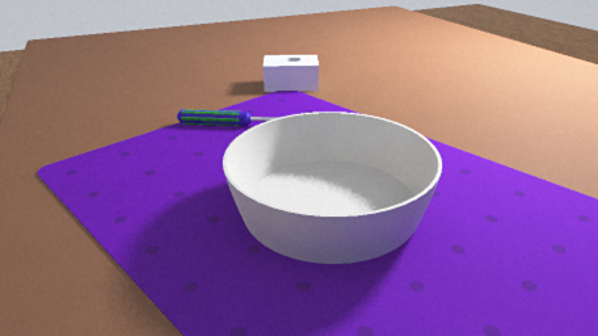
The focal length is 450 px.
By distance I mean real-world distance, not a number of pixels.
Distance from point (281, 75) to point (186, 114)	0.126 meters
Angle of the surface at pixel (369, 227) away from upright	11 deg
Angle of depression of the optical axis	30 deg
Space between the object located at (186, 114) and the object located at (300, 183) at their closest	0.058 meters
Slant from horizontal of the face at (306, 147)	75 deg
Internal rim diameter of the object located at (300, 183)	0.136 meters
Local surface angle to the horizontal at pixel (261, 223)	76 deg
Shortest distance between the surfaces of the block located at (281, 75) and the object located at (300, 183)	0.161 meters
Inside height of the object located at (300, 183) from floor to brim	0.038 meters
